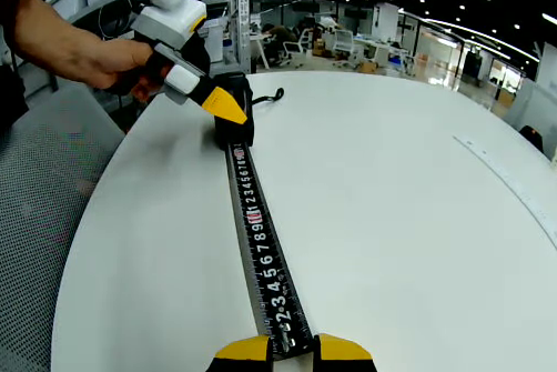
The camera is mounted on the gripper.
Operator: For this image, determine the depth of the tape measure. Use cm. Answer in JSON.
Robot: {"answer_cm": 12.2}
Operator: Before I do anything, I need to know how wide the tape measure is. Use cm. Answer in JSON.
Robot: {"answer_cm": 2.6}
